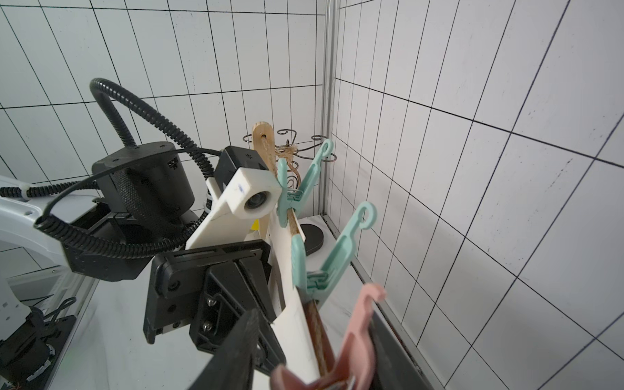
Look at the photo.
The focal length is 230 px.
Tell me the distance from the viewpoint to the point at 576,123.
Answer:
234 mm
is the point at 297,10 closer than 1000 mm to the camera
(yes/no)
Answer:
yes
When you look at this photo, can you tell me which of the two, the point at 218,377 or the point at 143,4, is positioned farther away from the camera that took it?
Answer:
the point at 143,4
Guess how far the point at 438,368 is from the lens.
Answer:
473 mm
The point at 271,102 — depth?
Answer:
687 mm
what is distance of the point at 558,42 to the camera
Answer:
235 mm
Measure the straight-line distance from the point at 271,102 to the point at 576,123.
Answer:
626 mm
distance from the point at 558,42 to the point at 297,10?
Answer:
562 mm
